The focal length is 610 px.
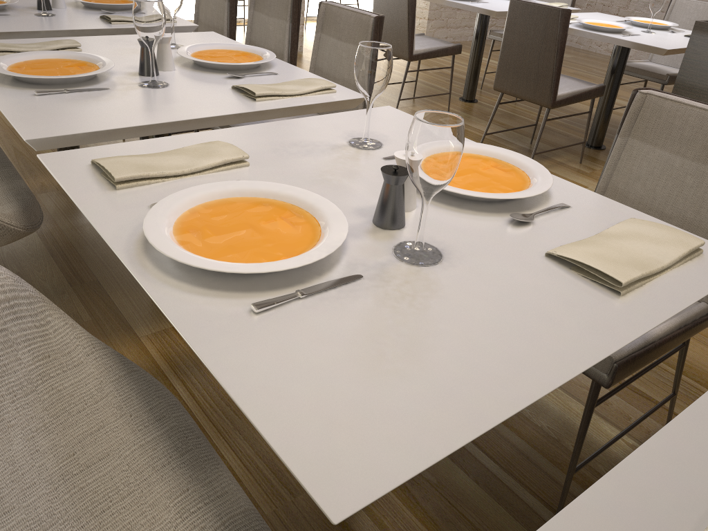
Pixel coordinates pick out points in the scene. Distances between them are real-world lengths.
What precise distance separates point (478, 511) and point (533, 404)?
45 centimetres

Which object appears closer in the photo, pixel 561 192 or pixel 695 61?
pixel 561 192

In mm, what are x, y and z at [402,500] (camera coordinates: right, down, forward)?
(118, 632, 1482)

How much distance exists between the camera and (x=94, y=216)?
1.02 m

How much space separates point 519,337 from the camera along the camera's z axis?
0.82 meters

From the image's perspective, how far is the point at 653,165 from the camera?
157cm

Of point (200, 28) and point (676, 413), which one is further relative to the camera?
point (200, 28)

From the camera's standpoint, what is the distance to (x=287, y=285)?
88 centimetres

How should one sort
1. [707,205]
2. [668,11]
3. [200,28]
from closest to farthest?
[707,205] → [200,28] → [668,11]

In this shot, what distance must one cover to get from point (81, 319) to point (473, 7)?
319 centimetres

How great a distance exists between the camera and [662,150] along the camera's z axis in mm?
1544

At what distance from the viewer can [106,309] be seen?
2.05m

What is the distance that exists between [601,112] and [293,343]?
3.71m

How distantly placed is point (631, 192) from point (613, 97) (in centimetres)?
256

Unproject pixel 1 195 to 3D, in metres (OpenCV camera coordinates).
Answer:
(-0.92, -0.12, 1.60)

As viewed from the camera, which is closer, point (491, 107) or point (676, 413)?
point (676, 413)

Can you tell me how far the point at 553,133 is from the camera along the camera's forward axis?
4.26m

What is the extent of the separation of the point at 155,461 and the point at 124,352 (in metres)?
1.05

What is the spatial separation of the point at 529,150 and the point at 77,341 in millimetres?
3335

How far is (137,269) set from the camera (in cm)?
89

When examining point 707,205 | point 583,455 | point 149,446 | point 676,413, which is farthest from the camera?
point 676,413

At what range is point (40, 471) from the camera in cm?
90

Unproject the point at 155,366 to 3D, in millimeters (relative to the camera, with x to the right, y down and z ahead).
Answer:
(-590, 376, 1825)
